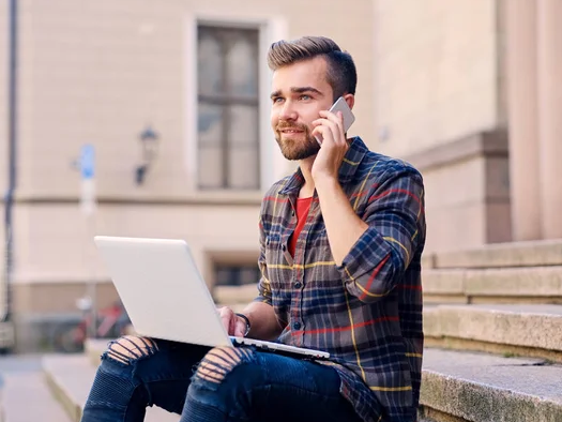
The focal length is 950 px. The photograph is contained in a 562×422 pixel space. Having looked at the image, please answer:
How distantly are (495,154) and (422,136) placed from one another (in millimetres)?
1296

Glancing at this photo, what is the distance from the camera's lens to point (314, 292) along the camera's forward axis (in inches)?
99.8

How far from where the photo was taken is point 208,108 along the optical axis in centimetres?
1338

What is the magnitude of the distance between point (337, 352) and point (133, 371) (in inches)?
21.6

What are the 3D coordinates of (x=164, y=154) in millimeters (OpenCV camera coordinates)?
(-1589, -766, 12940)

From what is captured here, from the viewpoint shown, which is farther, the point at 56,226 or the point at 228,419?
the point at 56,226

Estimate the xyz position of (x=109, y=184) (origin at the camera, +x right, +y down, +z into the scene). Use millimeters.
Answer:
(-2289, -351, 12708)

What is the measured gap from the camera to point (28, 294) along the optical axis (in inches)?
478

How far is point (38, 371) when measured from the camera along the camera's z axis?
8.64 meters

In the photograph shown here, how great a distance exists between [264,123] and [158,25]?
6.63 ft

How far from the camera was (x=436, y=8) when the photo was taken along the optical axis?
25.2 ft

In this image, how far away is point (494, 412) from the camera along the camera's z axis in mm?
2753

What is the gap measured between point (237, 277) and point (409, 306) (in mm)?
10879

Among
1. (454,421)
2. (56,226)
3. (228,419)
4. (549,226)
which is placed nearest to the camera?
(228,419)

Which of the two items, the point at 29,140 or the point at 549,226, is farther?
the point at 29,140

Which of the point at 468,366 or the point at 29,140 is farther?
the point at 29,140

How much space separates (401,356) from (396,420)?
0.17 m

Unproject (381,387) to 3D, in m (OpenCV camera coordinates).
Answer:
(0.26, 0.45, 2.40)

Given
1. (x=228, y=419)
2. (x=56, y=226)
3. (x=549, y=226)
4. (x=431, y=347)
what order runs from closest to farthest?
(x=228, y=419)
(x=431, y=347)
(x=549, y=226)
(x=56, y=226)

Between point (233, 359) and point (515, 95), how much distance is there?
446 cm

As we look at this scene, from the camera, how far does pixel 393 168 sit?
2537 millimetres

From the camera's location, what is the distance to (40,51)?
40.6 feet

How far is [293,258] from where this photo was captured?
2.64 meters
